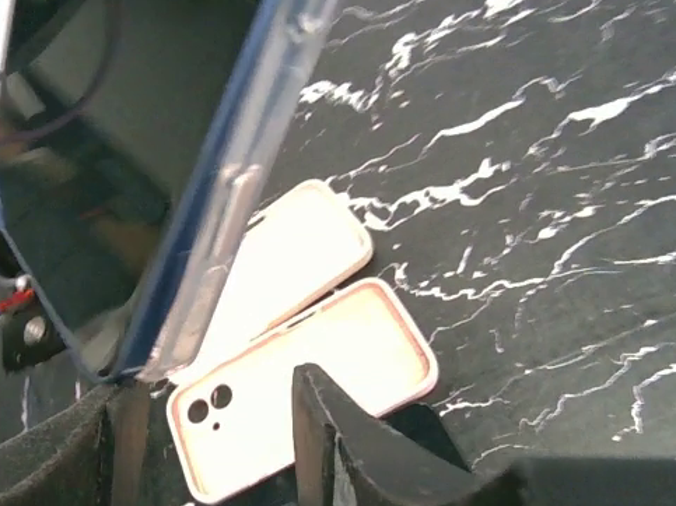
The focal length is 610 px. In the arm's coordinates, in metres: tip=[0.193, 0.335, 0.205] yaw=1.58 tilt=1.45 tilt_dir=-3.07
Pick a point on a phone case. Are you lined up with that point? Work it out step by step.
Phone case: at (307, 248)
Where the gripper would land, going straight down: (216, 375)
Error right in the picture ≈ -0.030 m, after correcting for the viewing angle (in raw pixels, the point is right of the landing spot)
Error up in the picture ≈ 0.170 m
Picture right, in the arm's axes = (cos(yaw), sin(yaw)) = (cos(1.58), sin(1.58)) = (-0.009, 1.000)
Picture up, in the arm's axes = (-sin(yaw), cos(yaw)) = (-1.000, -0.009)
Move = error right * picture right + error up * picture up = -0.030 * (-0.009, 1.000) + 0.170 * (-1.000, -0.009) = (-0.170, -0.032) m
Goal = tip + move = (0.193, 0.335) + (-0.170, -0.032) = (0.023, 0.303) m
Distance to move = sqrt((-0.170)^2 + (-0.032)^2) = 0.173 m
Lined up (within 0.02 m)? 0.173 >= 0.02, so no
